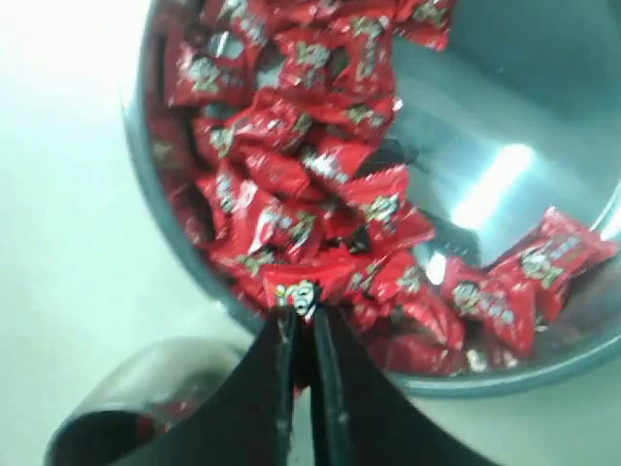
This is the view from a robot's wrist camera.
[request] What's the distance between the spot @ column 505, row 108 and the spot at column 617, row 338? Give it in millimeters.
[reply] 99 mm
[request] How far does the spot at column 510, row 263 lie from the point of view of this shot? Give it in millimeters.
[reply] 203 mm
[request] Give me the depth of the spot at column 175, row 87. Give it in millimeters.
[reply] 200 mm
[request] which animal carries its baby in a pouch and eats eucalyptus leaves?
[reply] a koala
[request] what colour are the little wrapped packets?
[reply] red
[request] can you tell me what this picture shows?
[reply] a dark gripper is reaching into a shiny round container with lots of small red wrapped packets in it, and there's a cup-like container beside it on a pale surface.
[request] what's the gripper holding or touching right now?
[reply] a small wrapped packet
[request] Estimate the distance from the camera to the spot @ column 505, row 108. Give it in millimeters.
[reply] 205 mm
